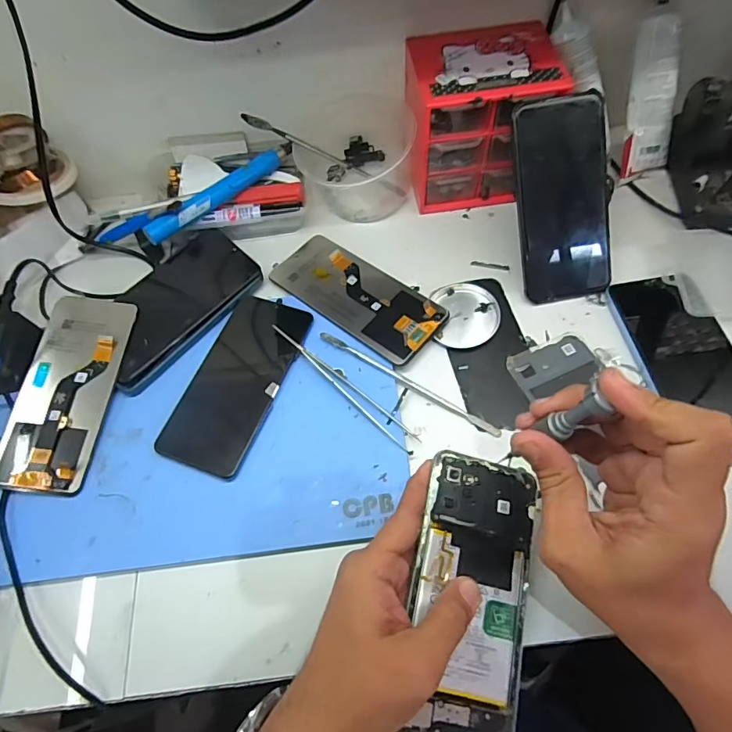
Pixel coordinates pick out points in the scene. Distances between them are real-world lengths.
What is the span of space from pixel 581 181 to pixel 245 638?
17.25 inches

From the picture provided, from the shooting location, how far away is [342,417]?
0.375 metres

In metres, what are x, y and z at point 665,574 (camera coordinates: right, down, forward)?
(0.133, 0.092, 0.207)

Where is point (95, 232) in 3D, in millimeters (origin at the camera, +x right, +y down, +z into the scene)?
(-288, -142, 497)

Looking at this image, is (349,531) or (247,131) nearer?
(349,531)

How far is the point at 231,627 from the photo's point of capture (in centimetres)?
31.3

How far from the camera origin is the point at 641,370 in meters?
0.388

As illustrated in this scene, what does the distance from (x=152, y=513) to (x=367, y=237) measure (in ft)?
1.036

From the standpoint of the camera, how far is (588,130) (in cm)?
39.0

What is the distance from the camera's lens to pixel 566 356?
39.9 cm

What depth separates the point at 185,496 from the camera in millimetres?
347

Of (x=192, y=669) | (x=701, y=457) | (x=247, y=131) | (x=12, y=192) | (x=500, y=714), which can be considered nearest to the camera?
(x=701, y=457)

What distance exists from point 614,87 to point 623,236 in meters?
0.146

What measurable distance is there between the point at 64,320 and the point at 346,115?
0.339 m

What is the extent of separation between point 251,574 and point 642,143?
529 mm

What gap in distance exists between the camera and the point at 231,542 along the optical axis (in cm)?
32.6

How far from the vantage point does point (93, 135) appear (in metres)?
0.471

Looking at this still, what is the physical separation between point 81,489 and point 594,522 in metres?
0.350

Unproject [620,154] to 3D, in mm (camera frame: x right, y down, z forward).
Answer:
(263, -218, 483)

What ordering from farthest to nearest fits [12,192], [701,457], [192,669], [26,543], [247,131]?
[247,131] → [12,192] → [26,543] → [192,669] → [701,457]

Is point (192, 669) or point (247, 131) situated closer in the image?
point (192, 669)

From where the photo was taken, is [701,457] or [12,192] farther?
[12,192]

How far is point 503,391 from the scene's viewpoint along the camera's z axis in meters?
0.385
